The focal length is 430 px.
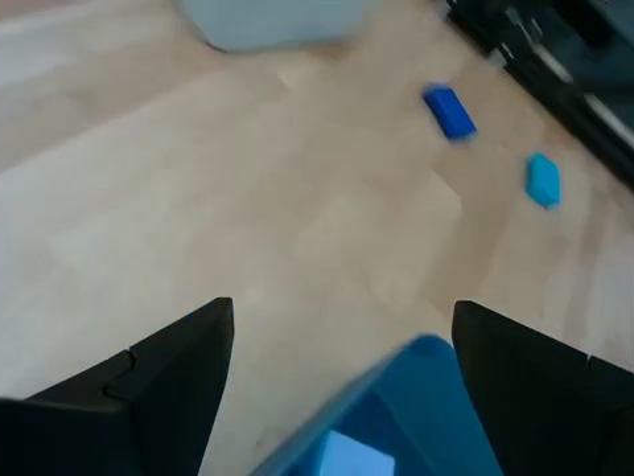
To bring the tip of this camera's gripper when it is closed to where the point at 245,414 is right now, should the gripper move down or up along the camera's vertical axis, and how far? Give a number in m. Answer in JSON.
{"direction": "down", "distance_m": 0.076}

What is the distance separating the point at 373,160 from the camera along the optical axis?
38.2cm

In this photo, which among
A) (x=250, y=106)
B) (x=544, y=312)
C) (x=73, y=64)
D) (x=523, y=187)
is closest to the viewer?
(x=73, y=64)

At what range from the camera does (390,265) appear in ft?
1.09

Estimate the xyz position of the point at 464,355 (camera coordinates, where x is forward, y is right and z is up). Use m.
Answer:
(0.100, 0.034, -0.027)

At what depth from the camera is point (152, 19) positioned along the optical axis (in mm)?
334

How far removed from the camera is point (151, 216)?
0.842 feet

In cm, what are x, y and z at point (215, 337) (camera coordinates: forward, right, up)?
(8.9, -2.1, -2.1)

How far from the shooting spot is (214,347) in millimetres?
88

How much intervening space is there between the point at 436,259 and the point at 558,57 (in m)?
0.51

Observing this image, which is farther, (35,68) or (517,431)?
(35,68)

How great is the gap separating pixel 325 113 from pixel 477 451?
11.13 inches

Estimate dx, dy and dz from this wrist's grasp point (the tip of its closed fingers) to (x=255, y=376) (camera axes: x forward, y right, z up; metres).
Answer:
(0.133, -0.042, -0.059)

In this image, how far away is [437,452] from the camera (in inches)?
10.26

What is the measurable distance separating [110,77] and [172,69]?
0.05 meters

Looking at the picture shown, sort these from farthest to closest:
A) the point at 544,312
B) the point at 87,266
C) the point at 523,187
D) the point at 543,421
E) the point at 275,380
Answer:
the point at 523,187 > the point at 544,312 > the point at 275,380 > the point at 87,266 > the point at 543,421

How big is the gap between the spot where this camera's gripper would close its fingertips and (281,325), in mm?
161

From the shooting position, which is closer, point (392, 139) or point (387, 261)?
point (387, 261)

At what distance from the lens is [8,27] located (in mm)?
269

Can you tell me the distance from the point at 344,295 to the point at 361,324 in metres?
0.02

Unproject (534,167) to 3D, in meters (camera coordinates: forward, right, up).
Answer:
(0.495, 0.247, 0.081)

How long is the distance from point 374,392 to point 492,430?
0.19 meters

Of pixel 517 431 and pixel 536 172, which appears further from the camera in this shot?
pixel 536 172

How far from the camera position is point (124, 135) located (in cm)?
27.3

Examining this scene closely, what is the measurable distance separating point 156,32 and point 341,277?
23.8cm

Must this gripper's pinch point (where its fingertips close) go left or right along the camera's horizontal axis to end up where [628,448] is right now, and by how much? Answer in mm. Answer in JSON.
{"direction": "right", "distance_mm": 34}

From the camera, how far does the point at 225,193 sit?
0.29 meters
